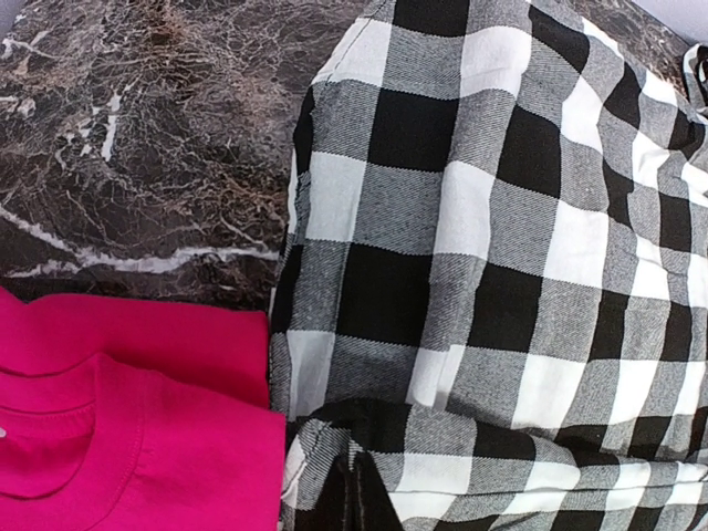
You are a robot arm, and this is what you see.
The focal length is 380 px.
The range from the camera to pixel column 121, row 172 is 16.4 cm.
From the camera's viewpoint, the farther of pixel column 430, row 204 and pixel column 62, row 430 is pixel column 430, row 204.
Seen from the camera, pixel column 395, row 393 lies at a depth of 15.6 cm.
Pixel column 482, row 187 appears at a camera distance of 15.9 cm.
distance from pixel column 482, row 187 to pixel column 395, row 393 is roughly 9.8 cm
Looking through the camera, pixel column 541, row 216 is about 16.6 cm away.
